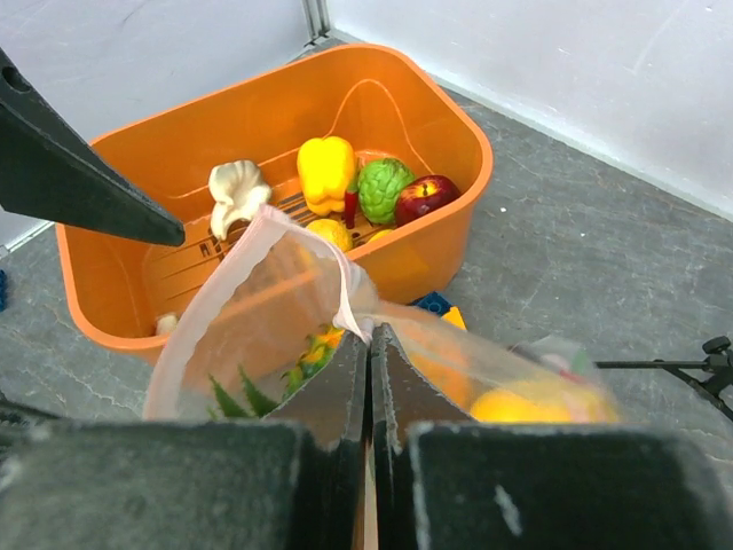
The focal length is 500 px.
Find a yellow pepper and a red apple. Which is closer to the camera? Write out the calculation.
Yellow pepper: at (325, 155), depth ≈ 56.8 cm
Red apple: at (430, 191), depth ≈ 49.1 cm
Compare the depths: 49.1 < 56.8
Closer: red apple
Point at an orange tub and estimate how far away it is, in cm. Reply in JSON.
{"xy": [355, 94], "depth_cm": 58.9}
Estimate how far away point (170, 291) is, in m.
0.570
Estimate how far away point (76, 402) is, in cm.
52.3
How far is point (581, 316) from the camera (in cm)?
52.6
